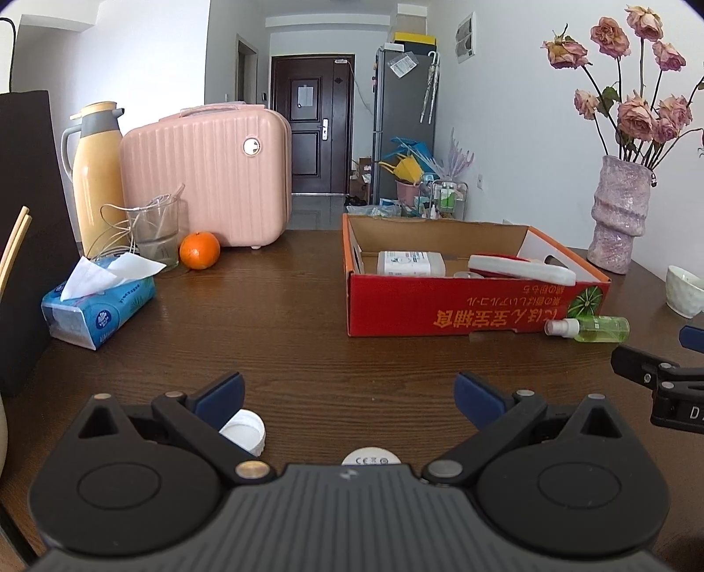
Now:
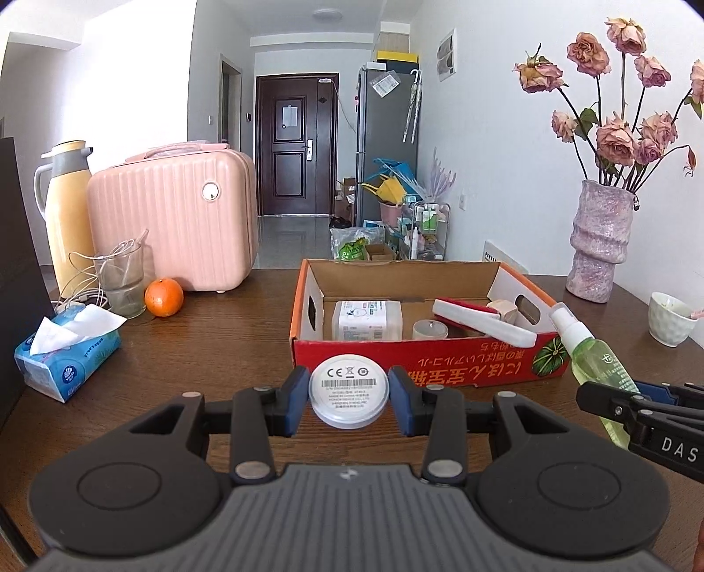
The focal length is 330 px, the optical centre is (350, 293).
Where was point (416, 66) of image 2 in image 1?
[434, 48]
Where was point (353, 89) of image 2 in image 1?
[369, 69]
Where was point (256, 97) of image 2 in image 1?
[271, 76]
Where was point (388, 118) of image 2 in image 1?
[405, 99]
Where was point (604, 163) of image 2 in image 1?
[624, 139]
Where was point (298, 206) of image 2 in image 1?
[313, 185]
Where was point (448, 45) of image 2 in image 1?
[467, 28]
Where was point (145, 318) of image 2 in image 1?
[179, 272]
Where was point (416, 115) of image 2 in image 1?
[433, 96]
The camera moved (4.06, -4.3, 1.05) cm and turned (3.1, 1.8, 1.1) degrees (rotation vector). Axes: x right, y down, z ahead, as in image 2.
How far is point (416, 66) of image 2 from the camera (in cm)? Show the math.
Same point in image 1: (434, 48)
Lens distortion: too large to triangulate
Depth by eye ≈ 252.1 cm
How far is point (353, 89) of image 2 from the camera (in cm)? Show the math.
Same point in image 1: (369, 69)
Lens distortion: too large to triangulate
Depth by eye ≈ 396.1 cm
